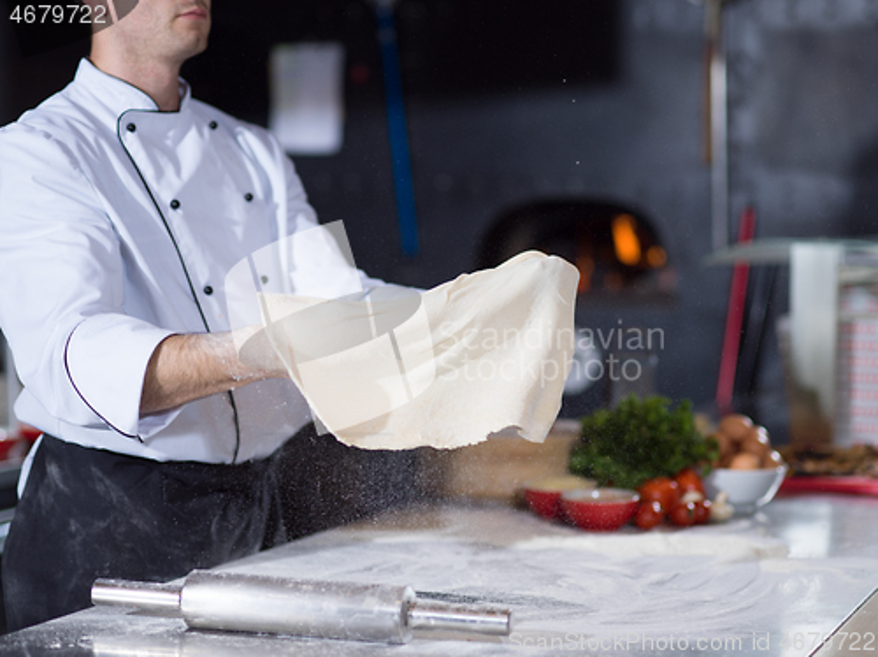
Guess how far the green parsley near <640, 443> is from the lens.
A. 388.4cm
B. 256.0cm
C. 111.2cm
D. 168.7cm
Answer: B
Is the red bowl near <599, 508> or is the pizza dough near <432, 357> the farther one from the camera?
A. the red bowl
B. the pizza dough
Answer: A
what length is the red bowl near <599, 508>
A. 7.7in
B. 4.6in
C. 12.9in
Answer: B
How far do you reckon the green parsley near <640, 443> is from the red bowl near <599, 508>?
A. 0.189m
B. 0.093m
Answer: A
